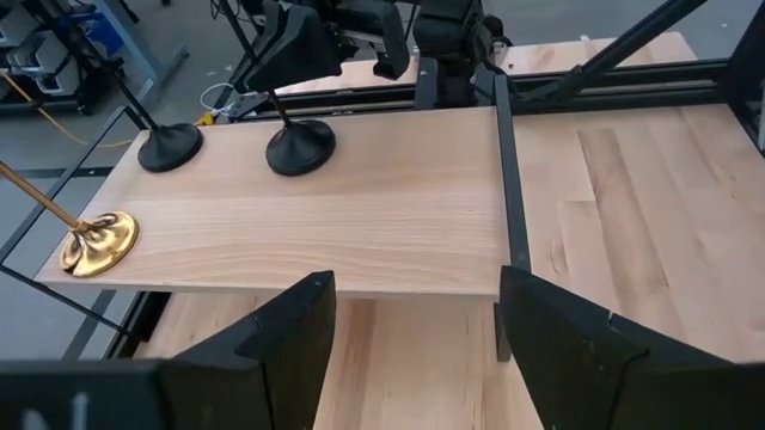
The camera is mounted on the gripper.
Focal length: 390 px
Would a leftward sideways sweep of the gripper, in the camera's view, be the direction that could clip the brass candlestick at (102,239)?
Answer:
yes
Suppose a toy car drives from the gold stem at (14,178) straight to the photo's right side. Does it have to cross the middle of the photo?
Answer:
yes
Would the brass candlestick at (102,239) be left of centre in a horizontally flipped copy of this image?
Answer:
no
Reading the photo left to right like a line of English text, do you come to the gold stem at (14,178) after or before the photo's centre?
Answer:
before
